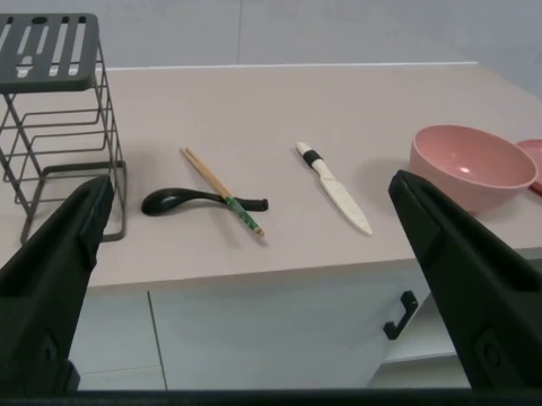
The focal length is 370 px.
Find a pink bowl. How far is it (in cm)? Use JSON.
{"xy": [479, 168], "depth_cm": 52.9}
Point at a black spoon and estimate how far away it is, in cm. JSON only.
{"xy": [167, 197], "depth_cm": 47.0}
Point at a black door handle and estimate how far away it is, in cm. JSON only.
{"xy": [393, 331], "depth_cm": 56.1}
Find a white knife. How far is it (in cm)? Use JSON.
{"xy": [338, 193], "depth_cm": 50.9}
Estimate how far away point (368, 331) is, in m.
0.571
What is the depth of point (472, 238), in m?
0.097
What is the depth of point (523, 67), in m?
0.993
